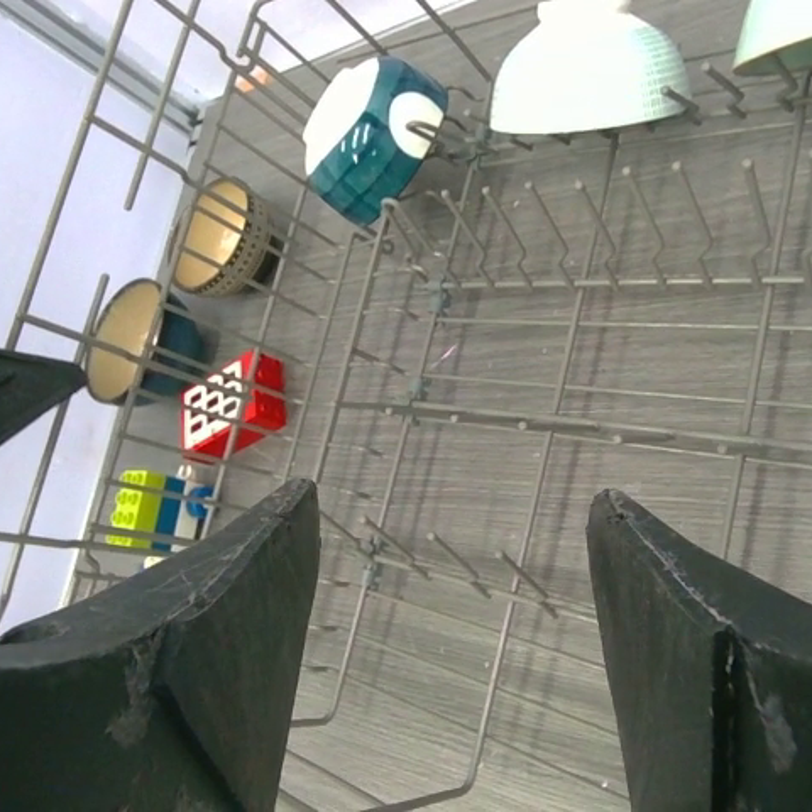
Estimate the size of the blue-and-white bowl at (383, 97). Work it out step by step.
Actual size ≈ 10.3 cm
Edge pixels: (325, 199), (413, 67)
Apparent size = √((413 − 325)² + (199 − 67)²) = 159 px
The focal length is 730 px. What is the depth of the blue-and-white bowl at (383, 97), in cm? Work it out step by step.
Distance from the camera = focal length × actual size ÷ apparent size = 730 × 10.3 ÷ 159 = 47.3 cm
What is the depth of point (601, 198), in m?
0.482
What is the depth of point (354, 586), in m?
0.515
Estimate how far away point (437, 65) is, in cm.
63.3
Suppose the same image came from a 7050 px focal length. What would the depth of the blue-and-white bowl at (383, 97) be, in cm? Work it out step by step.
Distance from the camera = focal length × actual size ÷ apparent size = 7050 × 10.3 ÷ 159 = 456.7 cm
